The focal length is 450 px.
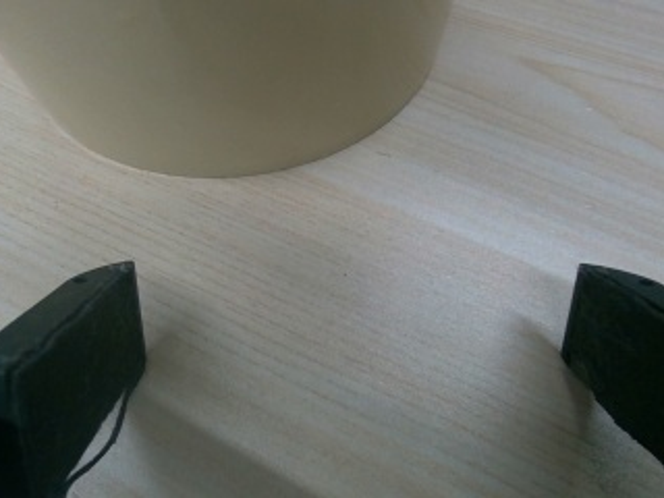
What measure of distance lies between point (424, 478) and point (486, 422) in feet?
0.055

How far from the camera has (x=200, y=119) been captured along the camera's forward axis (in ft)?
0.326

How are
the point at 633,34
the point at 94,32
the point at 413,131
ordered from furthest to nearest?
the point at 633,34
the point at 413,131
the point at 94,32

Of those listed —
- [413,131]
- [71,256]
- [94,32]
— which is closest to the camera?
[94,32]

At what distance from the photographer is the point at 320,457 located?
87mm

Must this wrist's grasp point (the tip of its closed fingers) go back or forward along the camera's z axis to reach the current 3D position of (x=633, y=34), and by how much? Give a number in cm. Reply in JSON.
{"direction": "forward", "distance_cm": 3.5}

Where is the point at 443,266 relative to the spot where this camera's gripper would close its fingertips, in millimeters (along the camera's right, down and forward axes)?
(22, -2, -6)

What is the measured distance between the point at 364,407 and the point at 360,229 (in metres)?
0.042

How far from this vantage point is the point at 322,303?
0.333ft

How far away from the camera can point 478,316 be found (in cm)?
10.1

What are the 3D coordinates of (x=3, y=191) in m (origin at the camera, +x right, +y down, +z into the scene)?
(-0.086, -0.015, 0.113)

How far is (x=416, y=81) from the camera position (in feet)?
0.418

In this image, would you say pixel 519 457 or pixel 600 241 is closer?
pixel 519 457

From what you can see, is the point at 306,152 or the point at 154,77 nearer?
the point at 154,77

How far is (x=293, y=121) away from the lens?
0.348 feet

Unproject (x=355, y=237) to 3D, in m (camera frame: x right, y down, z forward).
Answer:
(0.006, -0.003, 0.110)

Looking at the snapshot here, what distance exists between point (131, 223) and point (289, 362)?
0.174 feet

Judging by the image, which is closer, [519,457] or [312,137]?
[519,457]

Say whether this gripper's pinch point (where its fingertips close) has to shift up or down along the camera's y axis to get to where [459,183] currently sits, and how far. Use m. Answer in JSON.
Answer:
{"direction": "up", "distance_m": 0.023}

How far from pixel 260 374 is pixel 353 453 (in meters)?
0.024

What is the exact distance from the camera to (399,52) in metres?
0.110

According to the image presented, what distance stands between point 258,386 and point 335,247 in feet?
0.120

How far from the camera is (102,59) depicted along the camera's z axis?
8.5 cm

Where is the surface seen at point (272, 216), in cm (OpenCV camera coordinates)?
(-1.5, -0.8, 11.2)

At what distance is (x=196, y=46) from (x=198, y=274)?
0.049 meters

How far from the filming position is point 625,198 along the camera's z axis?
0.387 feet

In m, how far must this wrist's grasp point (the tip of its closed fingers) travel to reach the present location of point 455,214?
0.031
